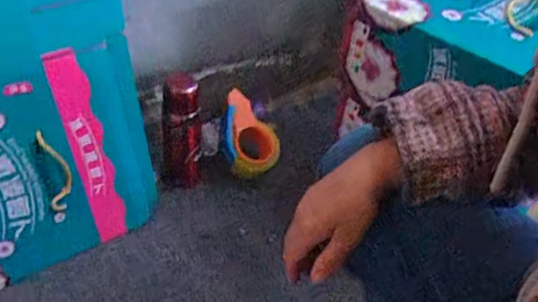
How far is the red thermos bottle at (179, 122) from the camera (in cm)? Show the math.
Opposite edges: (182, 72), (181, 187)
True size ≈ 20.3 cm
Size in pixels = √((182 − 181)² + (187 − 72)²) = 115 px
Focal length ≈ 500 px
Depth = focal length × true size / size in pixels = 500 × 20.3 / 115 = 88.3 cm
